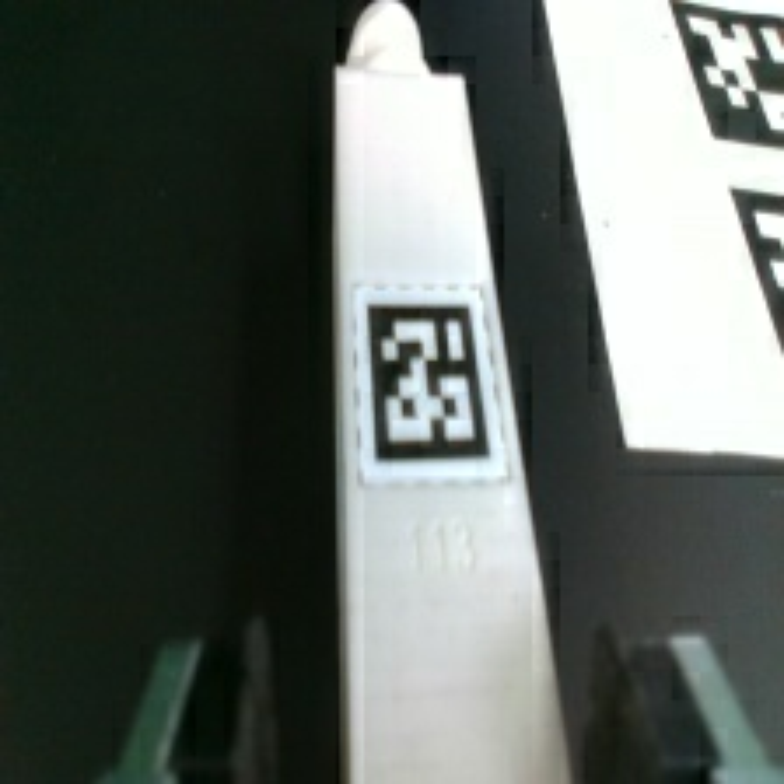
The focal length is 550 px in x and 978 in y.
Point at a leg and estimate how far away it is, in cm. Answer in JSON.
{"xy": [439, 526], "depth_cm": 8.6}
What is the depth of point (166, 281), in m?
0.138
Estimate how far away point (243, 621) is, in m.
0.109
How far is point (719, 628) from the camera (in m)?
0.120
